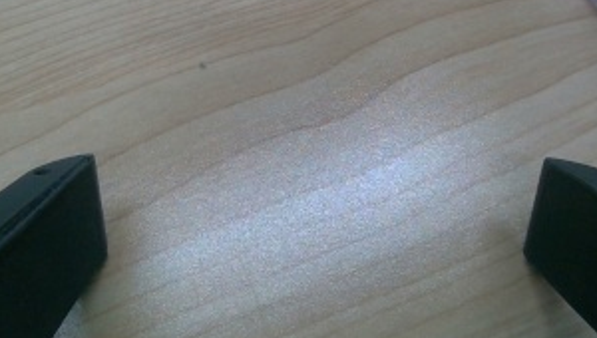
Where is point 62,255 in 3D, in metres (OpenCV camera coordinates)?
(-0.039, 0.014, 0.070)

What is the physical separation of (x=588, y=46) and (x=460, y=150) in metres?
0.054

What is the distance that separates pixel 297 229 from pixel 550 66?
8.5cm

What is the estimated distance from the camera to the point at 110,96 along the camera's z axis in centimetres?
11.2

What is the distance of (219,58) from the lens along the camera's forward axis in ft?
0.388

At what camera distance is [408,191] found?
0.346 feet

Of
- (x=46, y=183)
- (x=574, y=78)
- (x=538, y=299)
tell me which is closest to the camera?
(x=46, y=183)

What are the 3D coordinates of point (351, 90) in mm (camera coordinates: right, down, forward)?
(14, -21, 116)

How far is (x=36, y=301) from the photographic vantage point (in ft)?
0.210

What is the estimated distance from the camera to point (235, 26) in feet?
0.404

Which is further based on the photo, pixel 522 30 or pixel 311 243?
pixel 522 30

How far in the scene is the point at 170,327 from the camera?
90 millimetres

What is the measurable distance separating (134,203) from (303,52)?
61 millimetres

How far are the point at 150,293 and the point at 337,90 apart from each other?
68 millimetres

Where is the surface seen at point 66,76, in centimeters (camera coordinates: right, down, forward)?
(-6.3, -2.5, 11.3)

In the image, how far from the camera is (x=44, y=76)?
113 millimetres

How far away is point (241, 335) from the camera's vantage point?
9.1cm

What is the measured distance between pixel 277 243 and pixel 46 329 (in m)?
0.048

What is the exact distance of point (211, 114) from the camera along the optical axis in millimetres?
111

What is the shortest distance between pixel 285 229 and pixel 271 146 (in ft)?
0.071

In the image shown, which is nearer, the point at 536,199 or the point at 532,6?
the point at 536,199

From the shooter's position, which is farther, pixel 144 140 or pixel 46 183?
pixel 144 140

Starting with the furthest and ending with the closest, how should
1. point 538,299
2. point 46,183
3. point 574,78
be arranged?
1. point 574,78
2. point 538,299
3. point 46,183
